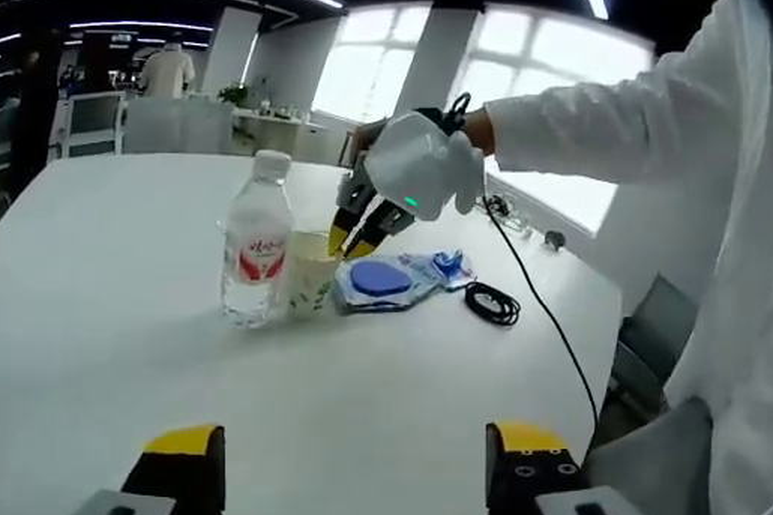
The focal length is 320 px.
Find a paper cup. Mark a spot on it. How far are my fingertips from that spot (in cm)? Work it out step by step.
Where the fingertips would meet: pixel (349, 412), depth ≈ 12.4 cm
Paper cup: pixel (311, 269), depth ≈ 32.1 cm
Ahead = object depth - fingertip depth = 32.1 - 12.4 = 19.7 cm
Right of the fingertips ≈ -4.3 cm
Down from the fingertips ≈ -7.2 cm
Total distance = √(ahead² + right² + down²) = √(19.7² + (-4.3)² + (-7.2)²) = 21.4 cm
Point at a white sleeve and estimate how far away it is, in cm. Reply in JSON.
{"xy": [592, 126], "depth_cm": 20.1}
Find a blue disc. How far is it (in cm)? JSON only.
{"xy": [374, 278], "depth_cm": 46.9}
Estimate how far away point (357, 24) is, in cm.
329.0
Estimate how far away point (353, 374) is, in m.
0.310
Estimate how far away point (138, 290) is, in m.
0.302
